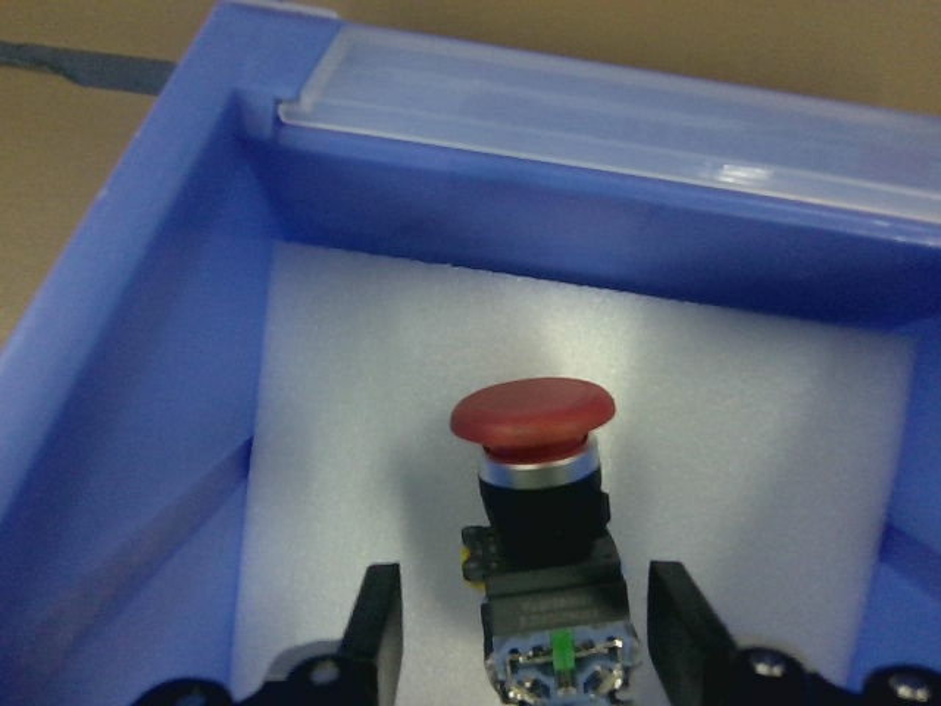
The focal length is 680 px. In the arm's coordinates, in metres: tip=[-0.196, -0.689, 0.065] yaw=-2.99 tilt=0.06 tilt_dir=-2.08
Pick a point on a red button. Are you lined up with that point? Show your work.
Red button: pixel (534, 414)
Going straight down, the gripper lands at: (523, 599)
Offset right in the picture: about 0.004 m
Offset up in the picture: about 0.044 m
Picture right, in the arm's axes = (cos(yaw), sin(yaw)) = (cos(-2.99), sin(-2.99)) = (-0.989, -0.151)
Picture up, in the arm's axes = (-sin(yaw), cos(yaw)) = (0.151, -0.989)
Move = offset right * picture right + offset up * picture up = 0.004 * (-0.989, -0.151) + 0.044 * (0.151, -0.989) = (0.003, -0.044) m
New position = tip + move = (-0.196, -0.689) + (0.003, -0.044) = (-0.193, -0.733) m
Length of the move = sqrt(0.003^2 + (-0.044)^2) = 0.044 m
Lined up (within 0.02 m)? 0.044 >= 0.02, so no
